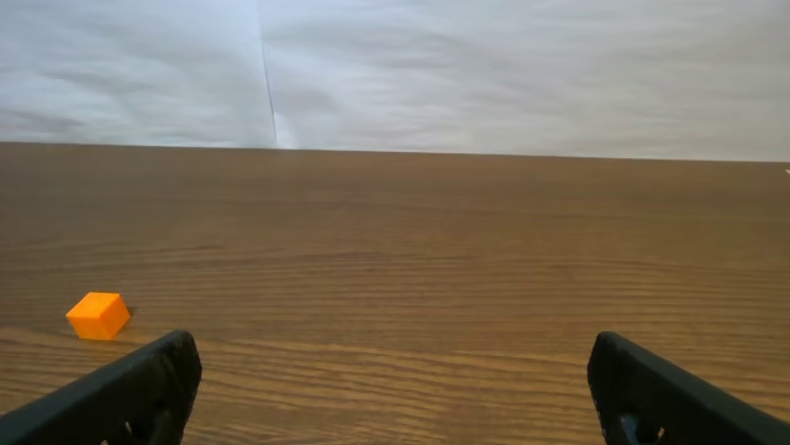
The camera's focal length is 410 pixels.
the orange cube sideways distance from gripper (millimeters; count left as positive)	227
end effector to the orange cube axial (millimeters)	160
